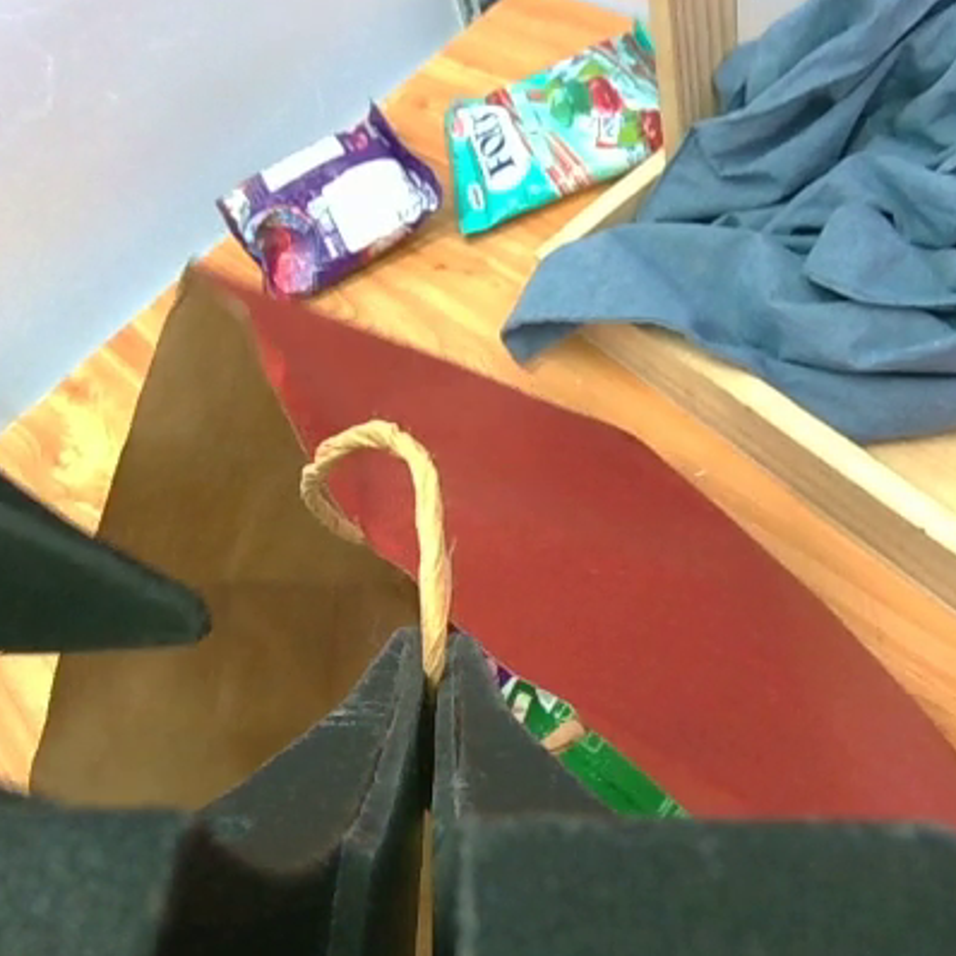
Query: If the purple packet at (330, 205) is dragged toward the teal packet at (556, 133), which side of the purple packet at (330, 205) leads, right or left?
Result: Right.
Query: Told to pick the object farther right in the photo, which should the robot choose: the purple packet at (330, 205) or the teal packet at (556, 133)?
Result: The teal packet.
